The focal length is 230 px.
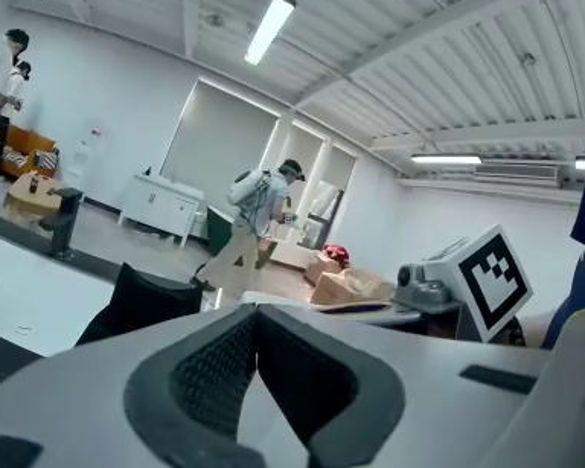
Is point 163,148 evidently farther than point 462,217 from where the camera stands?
No

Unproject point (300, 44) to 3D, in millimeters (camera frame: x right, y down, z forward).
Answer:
(173, -2138, 2120)

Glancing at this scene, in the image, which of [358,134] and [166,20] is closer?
[166,20]

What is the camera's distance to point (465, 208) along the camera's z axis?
13.085 ft

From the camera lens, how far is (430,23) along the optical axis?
4.110ft

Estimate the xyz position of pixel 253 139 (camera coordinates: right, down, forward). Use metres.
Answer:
(-0.639, -1.610, 3.660)

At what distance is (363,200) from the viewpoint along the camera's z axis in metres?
4.888

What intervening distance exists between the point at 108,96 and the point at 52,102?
96.6 centimetres

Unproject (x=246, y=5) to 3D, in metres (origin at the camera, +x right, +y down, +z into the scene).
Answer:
(-0.385, -2.311, 1.621)

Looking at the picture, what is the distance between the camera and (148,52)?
2.440m

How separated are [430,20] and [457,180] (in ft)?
11.335

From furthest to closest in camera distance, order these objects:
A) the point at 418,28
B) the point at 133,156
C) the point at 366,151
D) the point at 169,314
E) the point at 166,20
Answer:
the point at 366,151
the point at 133,156
the point at 166,20
the point at 418,28
the point at 169,314

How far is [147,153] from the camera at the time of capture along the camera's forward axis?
2929 millimetres

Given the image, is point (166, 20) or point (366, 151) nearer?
point (166, 20)

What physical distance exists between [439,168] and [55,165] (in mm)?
6825

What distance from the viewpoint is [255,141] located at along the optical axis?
12.059ft

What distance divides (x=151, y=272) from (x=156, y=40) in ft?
10.990

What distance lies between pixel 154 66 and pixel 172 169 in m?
1.727

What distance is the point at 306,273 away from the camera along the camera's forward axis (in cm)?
428.8

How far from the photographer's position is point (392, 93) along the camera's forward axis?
100.76 inches

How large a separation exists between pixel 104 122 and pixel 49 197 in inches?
78.39

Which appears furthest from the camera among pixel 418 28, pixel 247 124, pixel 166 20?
pixel 247 124

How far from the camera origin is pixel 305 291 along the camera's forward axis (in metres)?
3.686
